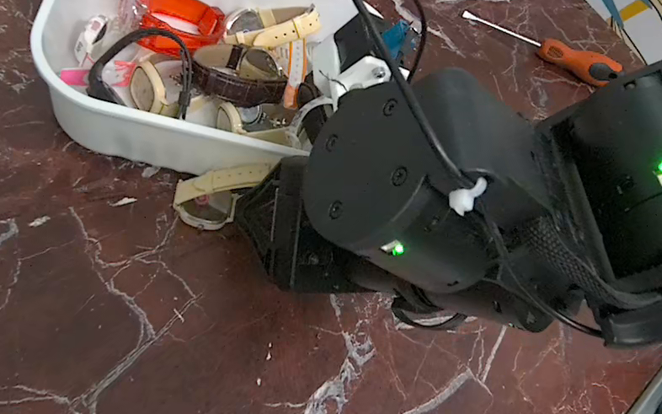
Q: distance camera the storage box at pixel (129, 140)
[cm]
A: 35.0 cm
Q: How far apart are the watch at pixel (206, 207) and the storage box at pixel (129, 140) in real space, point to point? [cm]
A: 6.8 cm
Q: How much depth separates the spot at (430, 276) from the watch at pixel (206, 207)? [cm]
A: 18.3 cm
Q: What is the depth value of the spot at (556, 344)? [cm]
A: 44.1 cm
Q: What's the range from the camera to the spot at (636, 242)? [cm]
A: 19.5 cm
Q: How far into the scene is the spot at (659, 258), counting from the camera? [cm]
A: 19.1 cm
